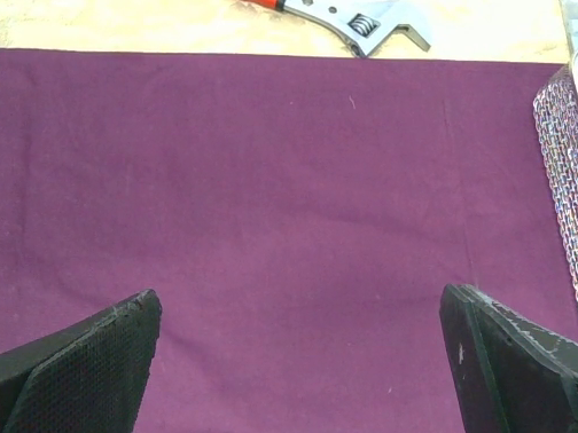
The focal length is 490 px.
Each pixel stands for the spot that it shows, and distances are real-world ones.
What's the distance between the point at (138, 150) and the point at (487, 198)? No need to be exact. Around 26 cm.
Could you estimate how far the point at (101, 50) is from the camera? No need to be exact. It's 37 cm away.
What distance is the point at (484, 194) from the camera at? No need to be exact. 37 cm from the camera.
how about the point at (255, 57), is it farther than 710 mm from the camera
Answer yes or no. no
